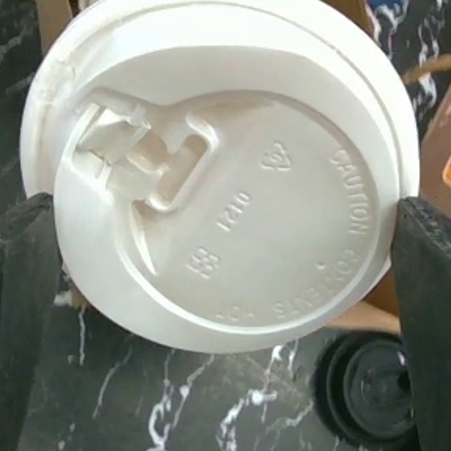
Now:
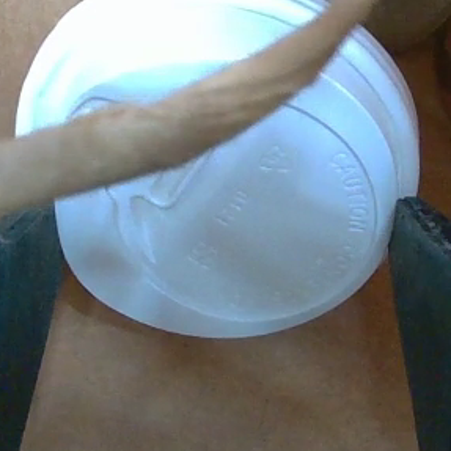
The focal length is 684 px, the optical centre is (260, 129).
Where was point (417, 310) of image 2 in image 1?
on the gripper
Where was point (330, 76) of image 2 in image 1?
moved
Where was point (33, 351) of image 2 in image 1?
on the gripper
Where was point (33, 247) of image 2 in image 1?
on the gripper
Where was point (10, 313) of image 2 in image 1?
on the gripper
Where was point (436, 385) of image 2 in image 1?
on the gripper
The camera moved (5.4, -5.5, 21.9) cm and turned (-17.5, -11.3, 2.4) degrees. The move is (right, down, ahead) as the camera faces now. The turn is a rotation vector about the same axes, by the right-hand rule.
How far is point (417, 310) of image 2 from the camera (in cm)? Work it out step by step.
Same point in image 1: it moves with the camera, so can't triangulate
Estimated depth ≈ 12.3 cm
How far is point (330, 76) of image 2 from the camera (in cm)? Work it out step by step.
Same point in image 1: it moved, so can't triangulate
Estimated depth ≈ 14.0 cm
